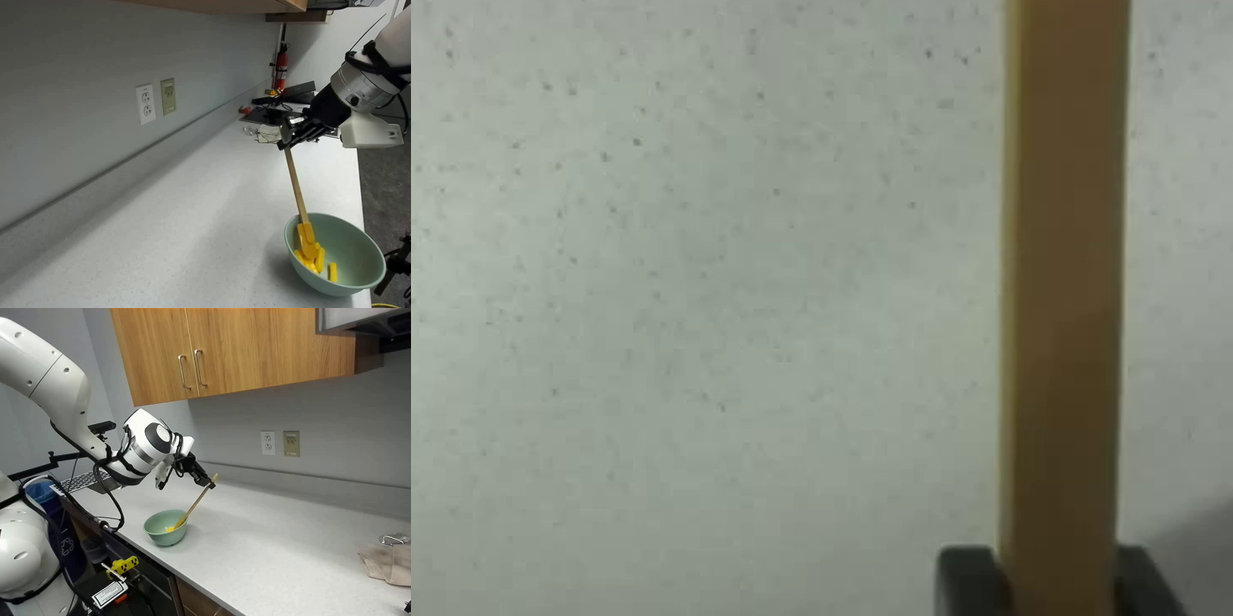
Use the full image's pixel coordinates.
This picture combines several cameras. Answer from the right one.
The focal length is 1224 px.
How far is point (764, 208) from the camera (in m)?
0.371
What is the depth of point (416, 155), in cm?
33.3
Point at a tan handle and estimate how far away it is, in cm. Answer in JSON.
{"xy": [1070, 201], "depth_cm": 14.1}
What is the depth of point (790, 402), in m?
0.449
